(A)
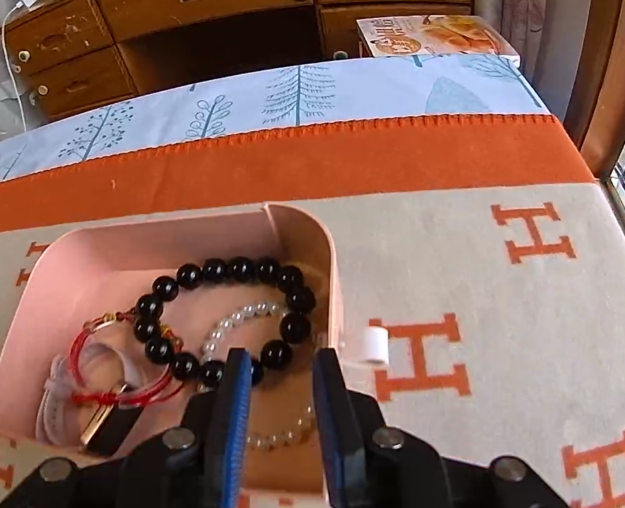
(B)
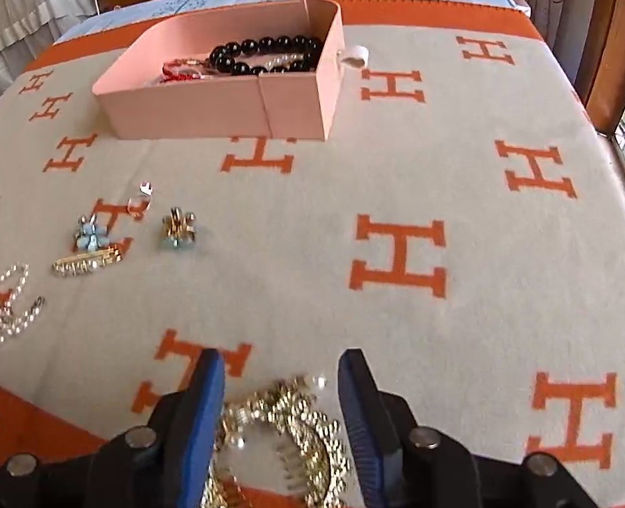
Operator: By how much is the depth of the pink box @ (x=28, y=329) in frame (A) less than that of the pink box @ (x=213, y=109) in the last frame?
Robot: 5.9 cm
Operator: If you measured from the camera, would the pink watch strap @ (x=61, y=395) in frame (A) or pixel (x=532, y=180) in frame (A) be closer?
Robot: the pink watch strap @ (x=61, y=395) in frame (A)
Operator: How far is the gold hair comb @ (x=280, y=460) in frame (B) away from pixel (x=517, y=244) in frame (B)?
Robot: 15.4 cm
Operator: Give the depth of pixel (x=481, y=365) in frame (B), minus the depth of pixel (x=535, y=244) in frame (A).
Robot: -5.6 cm
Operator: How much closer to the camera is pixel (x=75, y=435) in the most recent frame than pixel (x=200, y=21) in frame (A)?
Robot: 62.5 cm
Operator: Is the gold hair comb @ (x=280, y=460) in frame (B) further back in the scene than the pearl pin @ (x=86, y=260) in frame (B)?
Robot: nope
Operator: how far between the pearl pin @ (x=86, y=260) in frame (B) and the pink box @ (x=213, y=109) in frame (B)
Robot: 12.5 cm
